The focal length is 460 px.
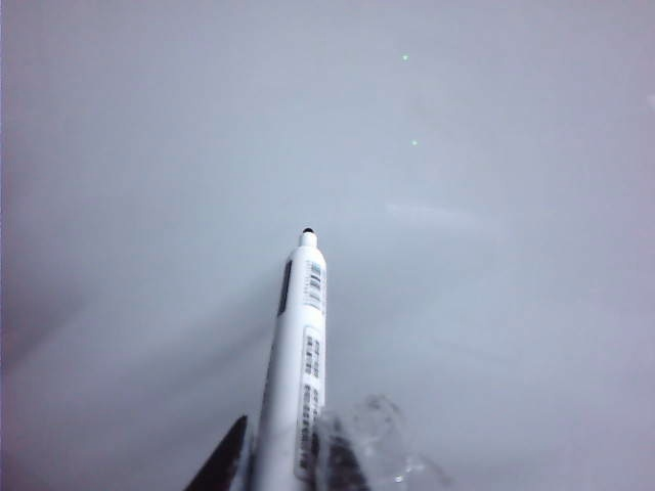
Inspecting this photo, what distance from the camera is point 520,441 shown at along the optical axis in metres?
0.197

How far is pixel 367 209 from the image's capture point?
208 mm

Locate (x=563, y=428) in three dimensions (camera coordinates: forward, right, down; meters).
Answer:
(0.187, 0.092, 0.074)

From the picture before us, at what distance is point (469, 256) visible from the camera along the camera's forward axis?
191 millimetres

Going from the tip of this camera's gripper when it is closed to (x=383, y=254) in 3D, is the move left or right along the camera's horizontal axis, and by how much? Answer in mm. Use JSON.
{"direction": "right", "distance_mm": 31}

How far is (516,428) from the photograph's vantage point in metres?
0.197

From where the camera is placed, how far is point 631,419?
174 millimetres

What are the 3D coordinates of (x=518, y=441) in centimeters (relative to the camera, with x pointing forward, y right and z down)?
(19.8, 7.8, 8.3)

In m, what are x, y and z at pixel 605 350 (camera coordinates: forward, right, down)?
(0.174, 0.101, 0.040)

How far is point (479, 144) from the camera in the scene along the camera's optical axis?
0.183 meters

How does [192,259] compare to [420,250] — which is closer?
[420,250]

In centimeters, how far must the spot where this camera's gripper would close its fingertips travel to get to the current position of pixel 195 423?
21.8

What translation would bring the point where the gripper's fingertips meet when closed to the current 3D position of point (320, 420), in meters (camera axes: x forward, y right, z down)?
(0.000, 0.006, -0.001)

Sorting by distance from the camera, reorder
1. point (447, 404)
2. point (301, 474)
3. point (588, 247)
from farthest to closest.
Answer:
point (447, 404), point (588, 247), point (301, 474)

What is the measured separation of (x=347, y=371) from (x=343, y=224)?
0.075 m

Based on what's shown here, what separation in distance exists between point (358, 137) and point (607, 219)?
0.102m

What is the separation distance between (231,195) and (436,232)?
108 mm

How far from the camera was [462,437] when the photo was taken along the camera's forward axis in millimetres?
210

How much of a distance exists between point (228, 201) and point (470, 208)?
0.123 metres

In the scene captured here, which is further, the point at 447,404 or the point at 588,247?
the point at 447,404

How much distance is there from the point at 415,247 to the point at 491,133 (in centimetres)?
5.5

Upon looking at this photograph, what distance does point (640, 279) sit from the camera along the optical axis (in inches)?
6.53

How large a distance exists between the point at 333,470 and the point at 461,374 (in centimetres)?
13.9

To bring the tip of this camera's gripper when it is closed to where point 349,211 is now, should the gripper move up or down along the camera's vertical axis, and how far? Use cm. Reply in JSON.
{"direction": "up", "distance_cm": 5.2}

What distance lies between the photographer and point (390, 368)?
0.221 m

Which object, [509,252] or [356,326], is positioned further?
[356,326]

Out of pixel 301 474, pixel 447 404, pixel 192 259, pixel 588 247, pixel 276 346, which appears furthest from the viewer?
pixel 192 259
